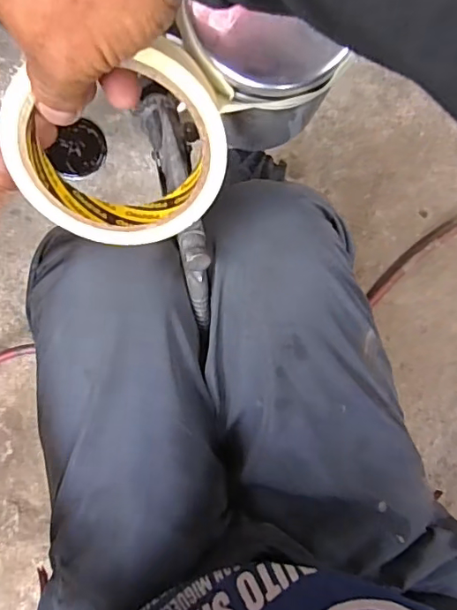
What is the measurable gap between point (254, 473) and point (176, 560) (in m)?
0.081

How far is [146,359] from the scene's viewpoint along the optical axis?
0.328 m

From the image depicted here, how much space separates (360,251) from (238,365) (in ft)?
1.516

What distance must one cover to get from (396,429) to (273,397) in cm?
9.6

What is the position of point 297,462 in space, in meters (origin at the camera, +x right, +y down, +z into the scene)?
(0.047, 0.108, 0.357)

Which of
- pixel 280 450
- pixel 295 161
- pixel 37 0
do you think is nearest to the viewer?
pixel 37 0

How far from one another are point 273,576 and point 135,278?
19.5cm

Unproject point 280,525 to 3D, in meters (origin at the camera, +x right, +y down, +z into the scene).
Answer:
(0.037, 0.160, 0.376)

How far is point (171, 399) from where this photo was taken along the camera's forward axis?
13.16 inches

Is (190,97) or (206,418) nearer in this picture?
(190,97)

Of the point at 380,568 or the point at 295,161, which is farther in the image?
the point at 295,161

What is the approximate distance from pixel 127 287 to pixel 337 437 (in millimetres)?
172

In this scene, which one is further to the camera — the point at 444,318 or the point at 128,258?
the point at 444,318

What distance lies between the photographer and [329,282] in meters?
0.341

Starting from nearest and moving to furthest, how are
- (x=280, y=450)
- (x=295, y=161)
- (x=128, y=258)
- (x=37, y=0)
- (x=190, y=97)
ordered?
(x=37, y=0) < (x=190, y=97) < (x=128, y=258) < (x=280, y=450) < (x=295, y=161)

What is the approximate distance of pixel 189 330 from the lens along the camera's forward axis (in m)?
0.348

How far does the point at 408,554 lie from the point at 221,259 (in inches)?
9.41

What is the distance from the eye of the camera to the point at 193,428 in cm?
34.9

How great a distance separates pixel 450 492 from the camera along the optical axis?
763 mm

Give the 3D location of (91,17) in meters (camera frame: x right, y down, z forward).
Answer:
(-0.037, -0.078, 0.143)

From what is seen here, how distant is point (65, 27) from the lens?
0.481ft

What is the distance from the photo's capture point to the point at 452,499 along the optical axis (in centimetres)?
76.1

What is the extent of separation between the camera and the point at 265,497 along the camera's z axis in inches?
15.03
